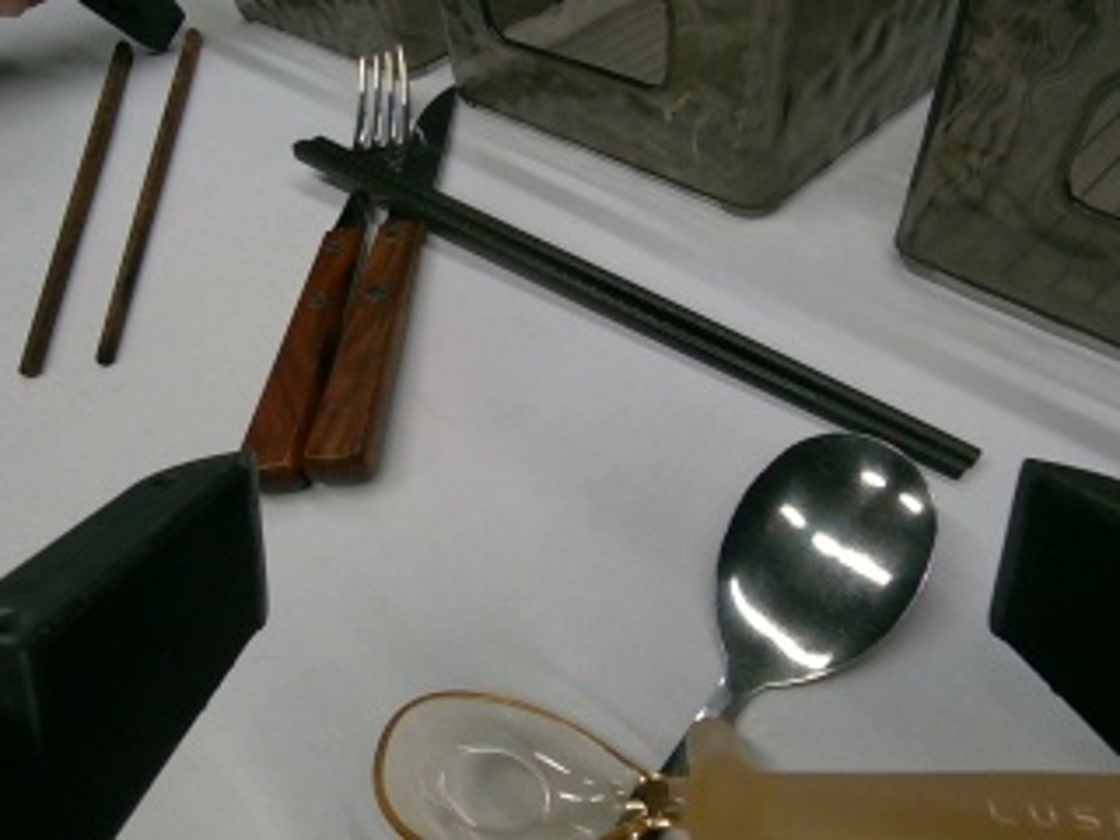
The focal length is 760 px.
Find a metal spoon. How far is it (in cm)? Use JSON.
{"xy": [831, 537], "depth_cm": 14.2}
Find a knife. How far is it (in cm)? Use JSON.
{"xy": [344, 439], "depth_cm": 17.4}
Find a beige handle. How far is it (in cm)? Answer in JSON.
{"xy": [747, 803], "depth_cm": 11.5}
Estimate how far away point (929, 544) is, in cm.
13.8
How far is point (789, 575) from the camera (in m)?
0.142
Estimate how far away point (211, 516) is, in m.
0.074
